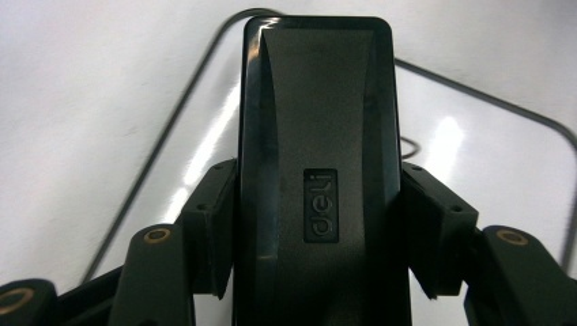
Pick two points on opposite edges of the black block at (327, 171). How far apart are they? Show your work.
Physical span ≈ 4.2 cm
Edge pixels: (240, 171), (399, 171)
Span in pixels = 399 − 240 = 159 px
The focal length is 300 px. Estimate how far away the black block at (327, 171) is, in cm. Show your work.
Depth = focal length × physical span / span in pixels = 300 × 4.2 / 159 = 7.9 cm
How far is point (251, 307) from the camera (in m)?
0.072
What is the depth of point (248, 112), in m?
0.081
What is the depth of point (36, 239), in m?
0.118
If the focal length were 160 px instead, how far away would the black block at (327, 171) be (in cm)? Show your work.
Depth = focal length × physical span / span in pixels = 160 × 4.2 / 159 = 4.2 cm
